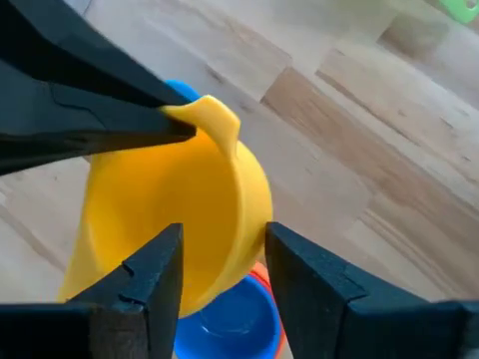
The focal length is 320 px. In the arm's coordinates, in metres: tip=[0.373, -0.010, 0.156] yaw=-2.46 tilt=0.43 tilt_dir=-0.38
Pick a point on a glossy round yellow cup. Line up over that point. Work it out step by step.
Glossy round yellow cup: at (190, 182)
Going straight down, the gripper lands at: (229, 235)
Gap right in the image ~ -0.019 m
Gap up in the image ~ 0.018 m
Image right, in the arm's axes = (cos(yaw), sin(yaw)) = (cos(-2.46), sin(-2.46)) = (-0.777, -0.630)
Image up, in the arm's axes = (-sin(yaw), cos(yaw)) = (0.630, -0.777)
Move = gap right * image right + gap up * image up = -0.019 * (-0.777, -0.630) + 0.018 * (0.630, -0.777) = (0.026, -0.002) m
Goal = tip + move = (0.373, -0.010) + (0.026, -0.002) = (0.399, -0.012) m
Distance to move = sqrt(0.026**2 + (-0.002)**2) = 0.026 m
Lined up before the move (within 0.02 m)? 0.026 >= 0.02, so no
